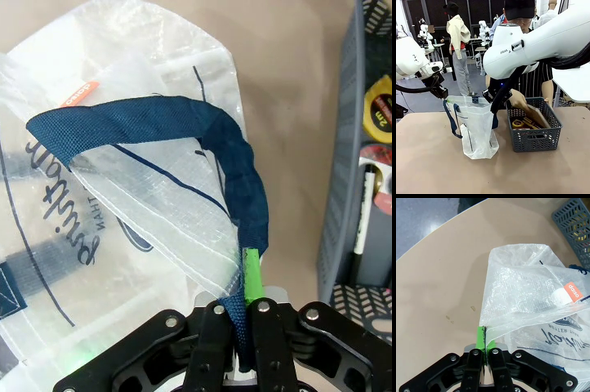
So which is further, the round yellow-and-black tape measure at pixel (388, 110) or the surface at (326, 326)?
the round yellow-and-black tape measure at pixel (388, 110)
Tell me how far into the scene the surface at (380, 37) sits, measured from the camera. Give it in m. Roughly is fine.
about 0.24 meters
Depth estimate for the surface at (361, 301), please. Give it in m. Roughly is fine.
about 0.27 meters
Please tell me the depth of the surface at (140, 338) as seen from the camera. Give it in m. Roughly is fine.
about 0.09 meters
